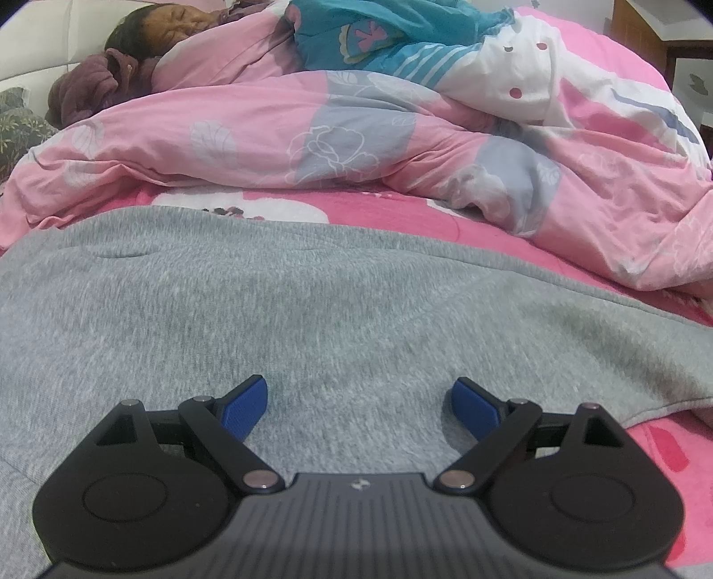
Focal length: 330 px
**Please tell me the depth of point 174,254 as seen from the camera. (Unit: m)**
0.191 meters

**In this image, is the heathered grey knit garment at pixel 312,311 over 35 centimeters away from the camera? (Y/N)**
N

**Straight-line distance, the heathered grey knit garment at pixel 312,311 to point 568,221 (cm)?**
34.2 centimeters

